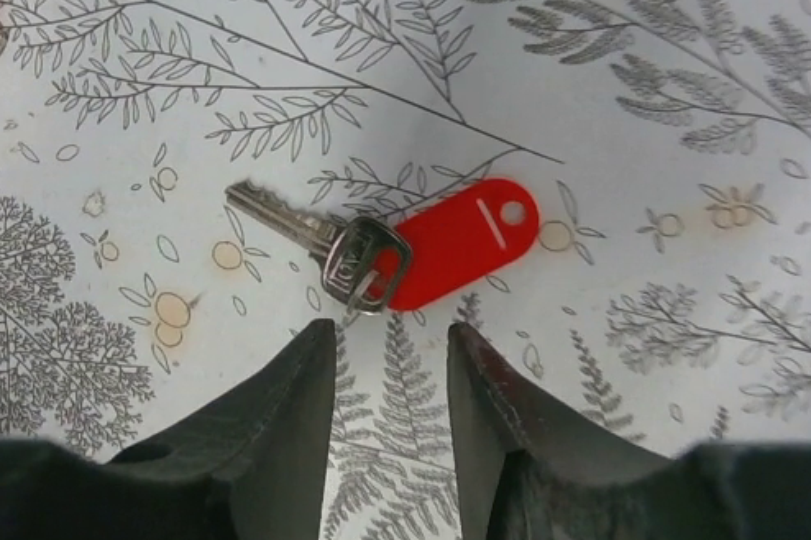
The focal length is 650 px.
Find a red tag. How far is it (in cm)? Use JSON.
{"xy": [483, 225], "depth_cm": 16.3}
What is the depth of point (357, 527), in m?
0.189
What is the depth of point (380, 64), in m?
0.160
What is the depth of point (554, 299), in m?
0.166
